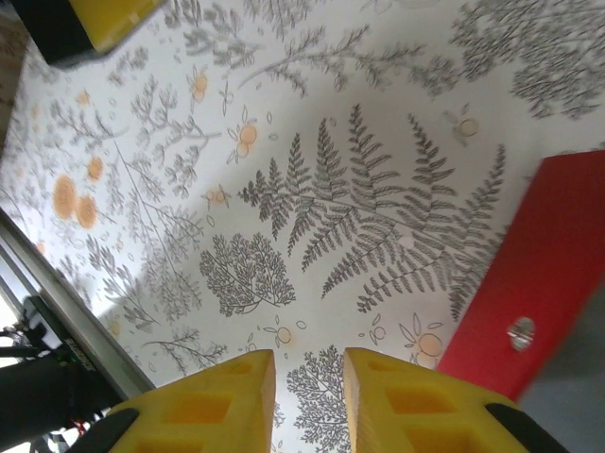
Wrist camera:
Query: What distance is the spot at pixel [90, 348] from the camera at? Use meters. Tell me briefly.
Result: 0.315 m.
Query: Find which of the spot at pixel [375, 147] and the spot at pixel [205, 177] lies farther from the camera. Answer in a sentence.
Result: The spot at pixel [205, 177], it's more distant.
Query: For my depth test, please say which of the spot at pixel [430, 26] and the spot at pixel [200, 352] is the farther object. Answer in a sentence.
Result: The spot at pixel [200, 352] lies farther out.
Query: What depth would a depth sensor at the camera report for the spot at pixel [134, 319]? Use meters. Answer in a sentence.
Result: The depth is 0.283 m.
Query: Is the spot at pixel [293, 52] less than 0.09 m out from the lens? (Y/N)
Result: N
